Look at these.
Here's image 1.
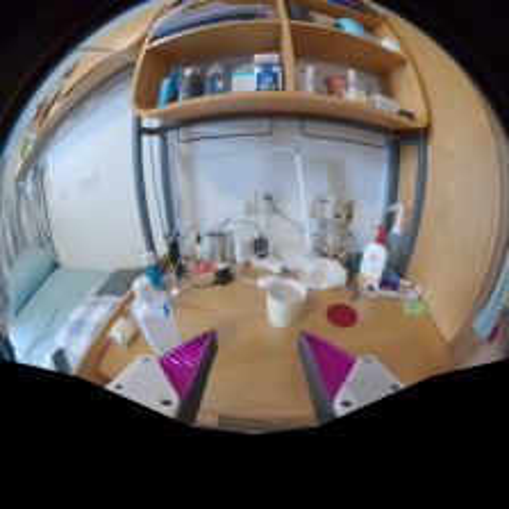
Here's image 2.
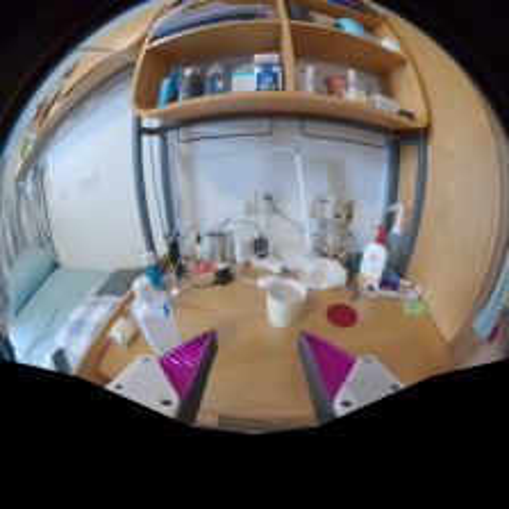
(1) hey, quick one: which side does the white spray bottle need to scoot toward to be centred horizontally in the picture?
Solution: left
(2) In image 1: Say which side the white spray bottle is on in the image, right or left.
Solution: right
